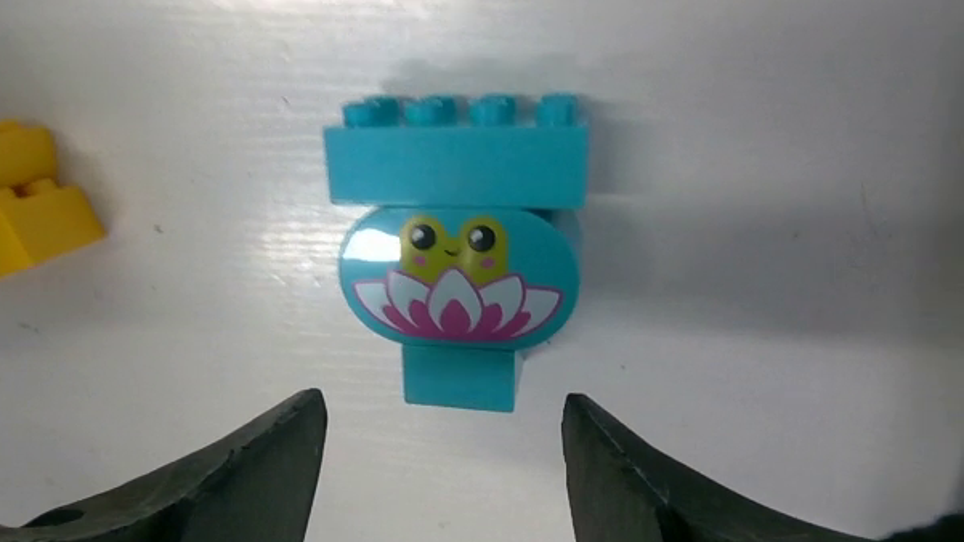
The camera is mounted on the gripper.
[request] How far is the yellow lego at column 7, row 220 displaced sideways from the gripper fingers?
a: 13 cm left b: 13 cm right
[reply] a
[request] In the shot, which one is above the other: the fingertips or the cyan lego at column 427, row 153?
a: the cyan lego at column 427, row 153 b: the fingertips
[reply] a
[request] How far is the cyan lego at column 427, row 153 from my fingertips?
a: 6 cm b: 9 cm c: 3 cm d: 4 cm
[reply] a
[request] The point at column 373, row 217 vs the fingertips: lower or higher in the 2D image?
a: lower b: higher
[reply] b
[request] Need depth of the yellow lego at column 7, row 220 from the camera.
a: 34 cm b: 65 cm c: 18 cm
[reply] c
